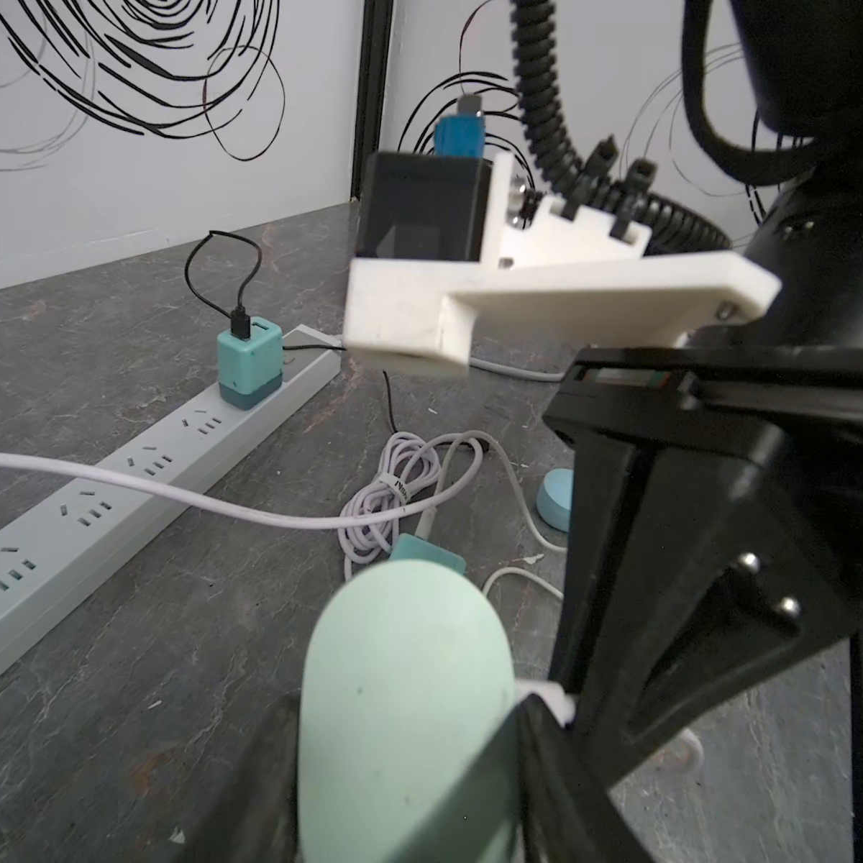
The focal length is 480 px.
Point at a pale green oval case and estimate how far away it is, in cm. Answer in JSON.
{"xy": [408, 741], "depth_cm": 8.1}
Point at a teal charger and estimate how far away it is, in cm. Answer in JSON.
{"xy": [250, 357], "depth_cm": 31.0}
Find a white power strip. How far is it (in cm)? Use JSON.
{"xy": [16, 573], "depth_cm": 22.9}
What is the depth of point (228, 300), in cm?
49.4
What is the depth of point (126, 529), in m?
0.264
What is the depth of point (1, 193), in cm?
45.5
